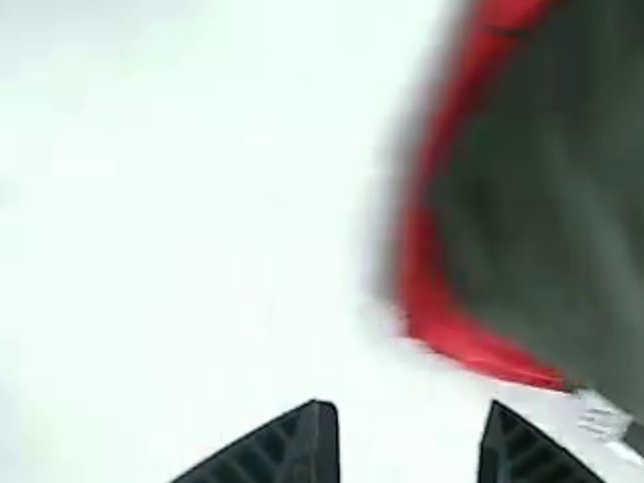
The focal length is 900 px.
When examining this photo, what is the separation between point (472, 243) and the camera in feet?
0.727

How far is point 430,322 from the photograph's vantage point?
0.755ft

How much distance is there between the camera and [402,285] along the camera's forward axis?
240 mm

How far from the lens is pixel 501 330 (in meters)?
0.224

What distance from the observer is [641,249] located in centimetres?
21.2

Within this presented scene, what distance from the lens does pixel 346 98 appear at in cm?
24.1

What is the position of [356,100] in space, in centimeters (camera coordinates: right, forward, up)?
(0.9, 24.1, 3.7)

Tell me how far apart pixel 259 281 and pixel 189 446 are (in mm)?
51

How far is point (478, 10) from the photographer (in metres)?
0.239

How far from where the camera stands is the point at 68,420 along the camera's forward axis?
250mm

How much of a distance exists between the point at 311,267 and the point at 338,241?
1.0 cm

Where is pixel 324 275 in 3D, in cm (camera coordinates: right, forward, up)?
(0.1, 24.8, -0.9)

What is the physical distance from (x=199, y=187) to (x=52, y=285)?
0.155ft

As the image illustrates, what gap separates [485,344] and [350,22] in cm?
9.1

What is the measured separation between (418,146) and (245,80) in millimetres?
49

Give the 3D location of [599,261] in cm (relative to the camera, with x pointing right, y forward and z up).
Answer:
(6.6, 21.2, -0.5)

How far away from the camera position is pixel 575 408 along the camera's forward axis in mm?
259

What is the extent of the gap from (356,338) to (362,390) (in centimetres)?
1.5
